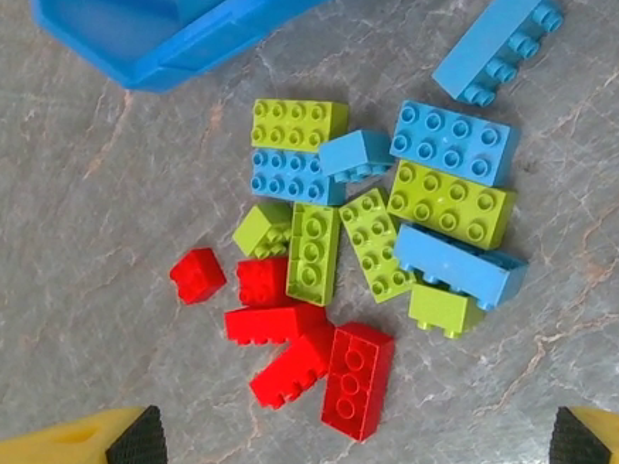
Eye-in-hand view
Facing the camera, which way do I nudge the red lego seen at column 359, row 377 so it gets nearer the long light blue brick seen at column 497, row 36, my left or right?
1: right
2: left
2
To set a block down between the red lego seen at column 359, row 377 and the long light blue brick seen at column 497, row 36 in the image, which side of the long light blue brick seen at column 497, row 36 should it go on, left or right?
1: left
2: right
1
